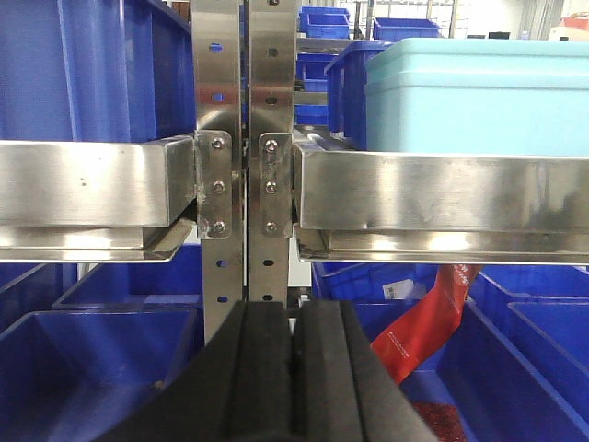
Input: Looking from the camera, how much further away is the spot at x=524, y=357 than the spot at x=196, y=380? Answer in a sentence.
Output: The gap is 0.752 m.
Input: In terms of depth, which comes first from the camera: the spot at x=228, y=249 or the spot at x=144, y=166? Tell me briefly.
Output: the spot at x=144, y=166
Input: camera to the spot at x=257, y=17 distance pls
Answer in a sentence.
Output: That's 0.445 m.
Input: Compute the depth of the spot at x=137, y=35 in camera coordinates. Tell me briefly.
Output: 0.488 m or so.
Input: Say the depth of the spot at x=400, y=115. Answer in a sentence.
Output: The depth is 0.481 m.
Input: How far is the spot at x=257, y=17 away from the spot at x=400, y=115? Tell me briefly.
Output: Best guess: 0.178 m.
